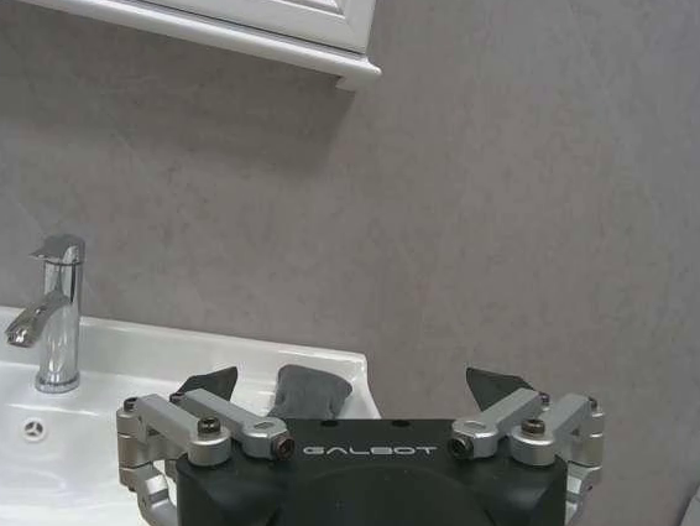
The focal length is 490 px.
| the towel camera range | 61.4 centimetres. |
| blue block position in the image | Not visible. |
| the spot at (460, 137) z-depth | 69.1 centimetres. |
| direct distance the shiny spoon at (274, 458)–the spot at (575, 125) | Not in frame. |
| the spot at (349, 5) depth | 51.8 centimetres. |
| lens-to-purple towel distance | Purple towel not found. |
